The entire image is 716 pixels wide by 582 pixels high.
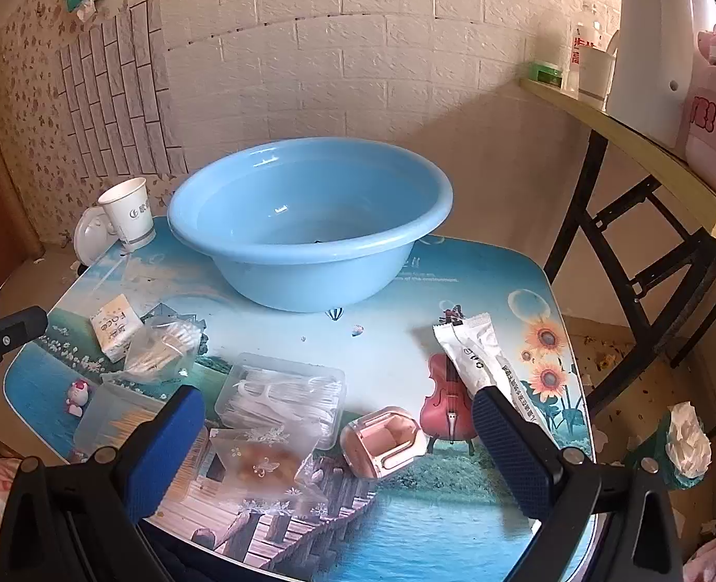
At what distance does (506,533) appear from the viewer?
0.141m

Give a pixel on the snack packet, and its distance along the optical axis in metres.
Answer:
[486, 361], 0.227 metres

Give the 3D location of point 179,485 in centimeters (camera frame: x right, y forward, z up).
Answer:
(-11.7, 15.8, -13.0)

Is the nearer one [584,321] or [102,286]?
[102,286]

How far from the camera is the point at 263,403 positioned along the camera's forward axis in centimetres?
19.1

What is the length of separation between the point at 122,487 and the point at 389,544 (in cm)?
15.8

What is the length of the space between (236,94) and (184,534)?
86.8cm

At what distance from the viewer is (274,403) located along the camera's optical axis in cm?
19.1

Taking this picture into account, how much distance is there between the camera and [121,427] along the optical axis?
17.3 centimetres

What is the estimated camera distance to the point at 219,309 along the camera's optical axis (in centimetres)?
28.3

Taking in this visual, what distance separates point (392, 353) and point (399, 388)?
0.108ft

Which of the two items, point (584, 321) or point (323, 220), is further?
point (584, 321)

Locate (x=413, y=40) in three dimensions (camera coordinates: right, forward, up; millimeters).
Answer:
(127, 515, 531)

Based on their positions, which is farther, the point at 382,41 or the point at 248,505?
the point at 382,41

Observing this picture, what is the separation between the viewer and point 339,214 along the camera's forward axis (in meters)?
0.388

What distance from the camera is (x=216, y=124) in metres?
0.725

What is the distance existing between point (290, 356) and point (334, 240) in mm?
162

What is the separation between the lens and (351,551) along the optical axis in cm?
13.9
